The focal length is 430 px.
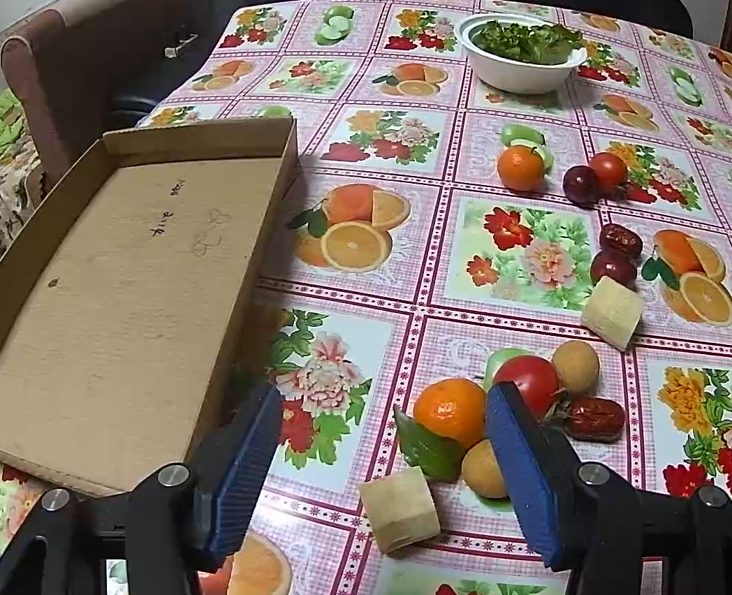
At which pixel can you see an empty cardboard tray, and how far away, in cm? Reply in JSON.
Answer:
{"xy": [125, 274], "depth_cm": 26.6}

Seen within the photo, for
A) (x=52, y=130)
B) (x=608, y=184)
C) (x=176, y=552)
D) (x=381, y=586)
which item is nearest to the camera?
(x=176, y=552)

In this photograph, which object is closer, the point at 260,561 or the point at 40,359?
the point at 260,561

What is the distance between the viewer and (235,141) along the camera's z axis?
0.34 metres

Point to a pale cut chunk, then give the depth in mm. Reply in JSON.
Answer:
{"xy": [399, 509], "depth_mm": 147}

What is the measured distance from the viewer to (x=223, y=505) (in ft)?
0.24

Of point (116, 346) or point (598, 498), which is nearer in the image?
point (598, 498)

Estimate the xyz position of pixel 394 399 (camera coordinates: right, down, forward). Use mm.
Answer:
(14, 50, 207)

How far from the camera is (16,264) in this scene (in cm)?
24.9

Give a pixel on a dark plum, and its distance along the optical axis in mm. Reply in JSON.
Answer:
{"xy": [612, 268], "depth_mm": 223}

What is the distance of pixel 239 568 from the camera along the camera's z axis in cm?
15.3

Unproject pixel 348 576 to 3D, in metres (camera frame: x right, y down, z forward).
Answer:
(-0.008, 0.115, 0.151)

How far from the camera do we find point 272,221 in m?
0.27

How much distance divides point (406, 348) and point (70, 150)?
4.574 ft

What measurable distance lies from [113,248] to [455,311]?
0.25 metres

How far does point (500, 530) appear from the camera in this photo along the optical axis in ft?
0.52

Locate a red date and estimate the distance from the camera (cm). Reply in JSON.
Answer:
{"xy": [595, 419], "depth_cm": 17.1}

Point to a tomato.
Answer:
[530, 383]

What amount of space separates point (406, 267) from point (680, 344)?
178mm

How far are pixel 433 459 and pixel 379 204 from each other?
0.19m

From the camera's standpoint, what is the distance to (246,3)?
1304mm

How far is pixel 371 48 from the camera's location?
479 mm
